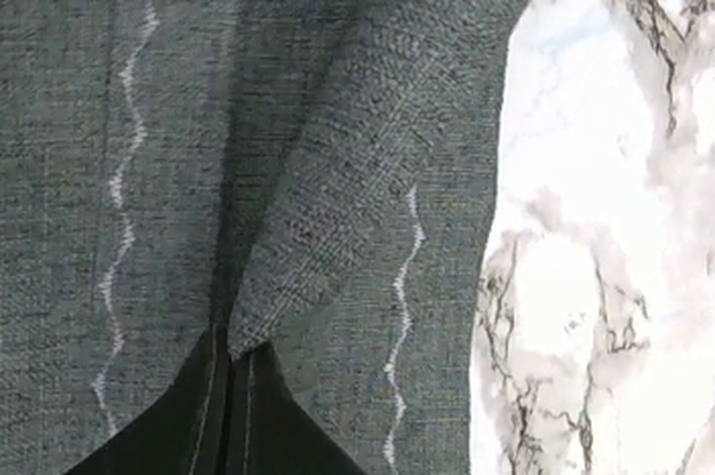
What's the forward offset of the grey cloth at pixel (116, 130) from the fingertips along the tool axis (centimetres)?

about 4.2 centimetres

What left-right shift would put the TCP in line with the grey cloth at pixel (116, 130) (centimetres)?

2.6 centimetres to the left

